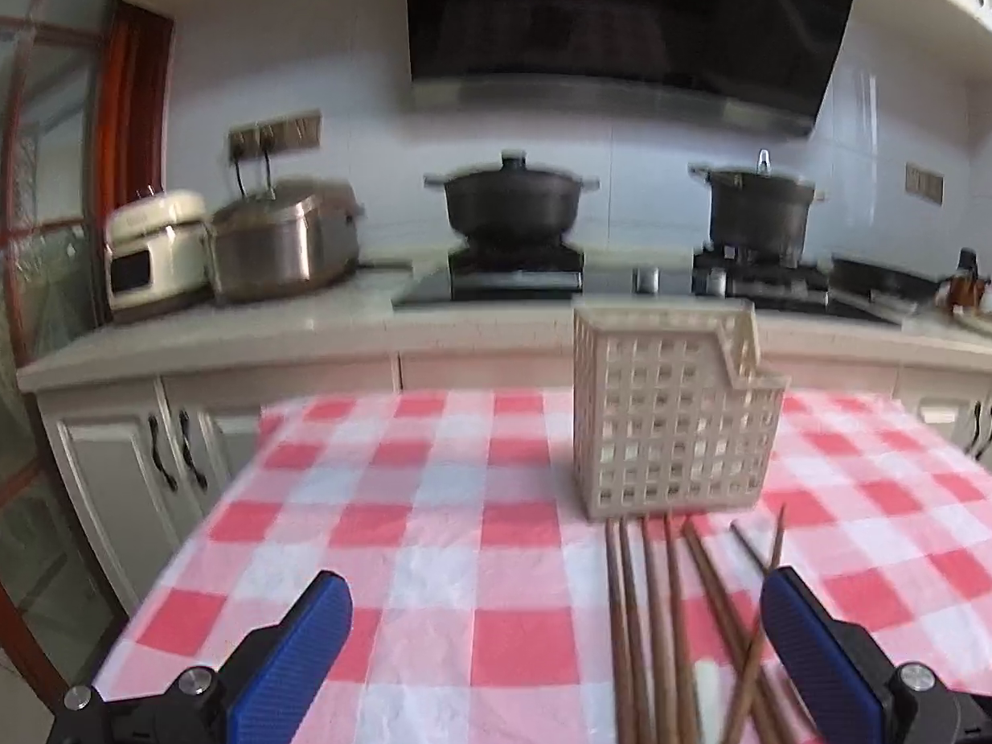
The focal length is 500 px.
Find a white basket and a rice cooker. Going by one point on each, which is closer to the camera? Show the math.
White basket: pixel (678, 409), depth ≈ 32.7 cm
Rice cooker: pixel (155, 239), depth ≈ 64.3 cm
Depths: 32.7 < 64.3
Closer to the camera: white basket
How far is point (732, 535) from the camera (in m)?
0.347
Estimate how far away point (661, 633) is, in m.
0.259
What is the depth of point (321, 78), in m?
0.844
